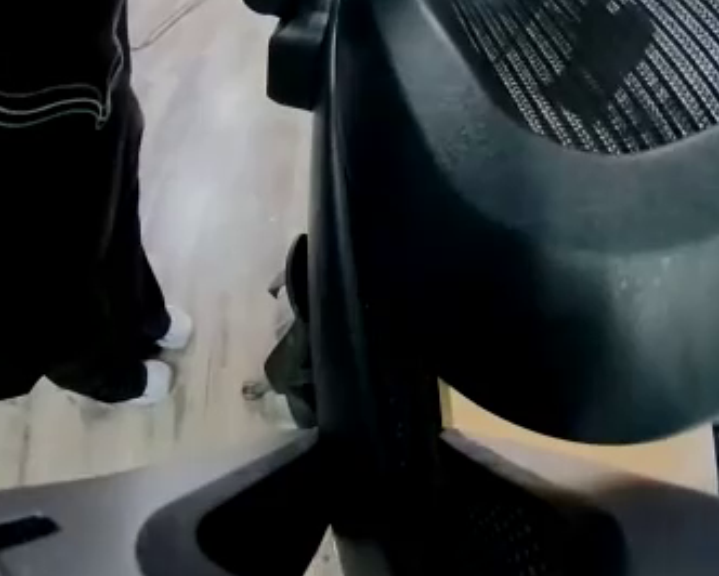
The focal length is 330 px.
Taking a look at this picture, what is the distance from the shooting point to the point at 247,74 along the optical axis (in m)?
1.38

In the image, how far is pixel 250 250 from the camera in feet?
3.65

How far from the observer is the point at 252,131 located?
4.186ft

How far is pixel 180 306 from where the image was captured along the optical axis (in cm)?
98.5

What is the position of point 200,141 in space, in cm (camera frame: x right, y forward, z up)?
(-65.0, 118.8, 57.8)

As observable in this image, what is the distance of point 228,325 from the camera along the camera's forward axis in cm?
101.0

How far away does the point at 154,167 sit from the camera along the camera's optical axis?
109.3 cm

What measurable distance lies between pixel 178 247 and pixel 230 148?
0.47 m

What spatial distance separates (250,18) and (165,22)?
19.13 inches

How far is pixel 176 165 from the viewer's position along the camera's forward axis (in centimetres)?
112.4

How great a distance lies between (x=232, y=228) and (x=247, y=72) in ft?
2.91

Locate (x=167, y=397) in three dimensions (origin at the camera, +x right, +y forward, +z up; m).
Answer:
(-0.569, 0.892, -0.327)

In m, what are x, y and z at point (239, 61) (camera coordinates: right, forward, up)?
(-0.624, 1.395, 1.122)

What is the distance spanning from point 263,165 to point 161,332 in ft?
2.39

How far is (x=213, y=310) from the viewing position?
1.01 metres

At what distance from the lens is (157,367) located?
0.88 meters

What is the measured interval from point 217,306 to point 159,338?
20.4cm

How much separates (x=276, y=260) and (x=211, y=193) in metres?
0.36
